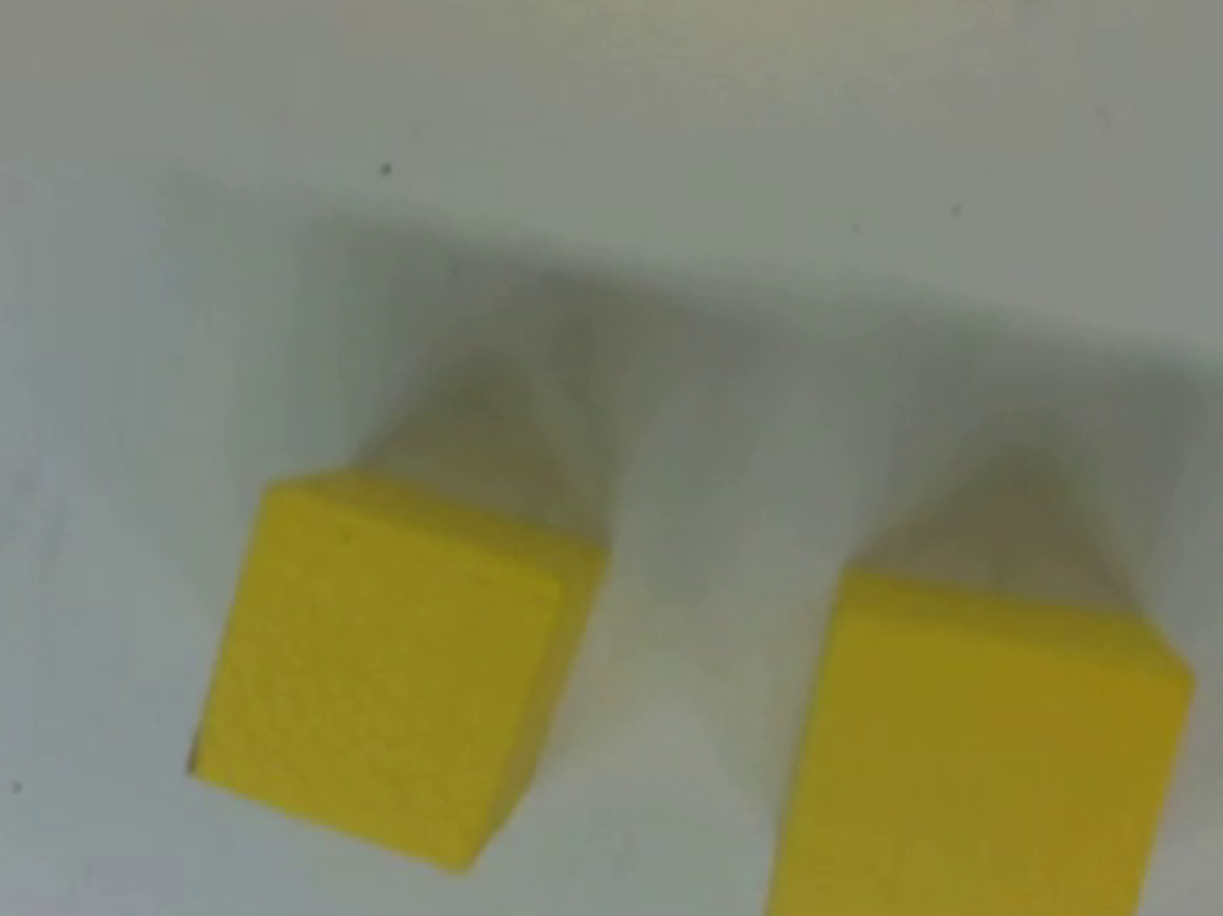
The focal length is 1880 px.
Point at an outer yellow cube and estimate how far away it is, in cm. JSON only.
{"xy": [989, 735], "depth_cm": 19.4}
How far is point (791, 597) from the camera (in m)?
0.233
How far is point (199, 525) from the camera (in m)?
0.247
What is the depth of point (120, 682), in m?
0.253
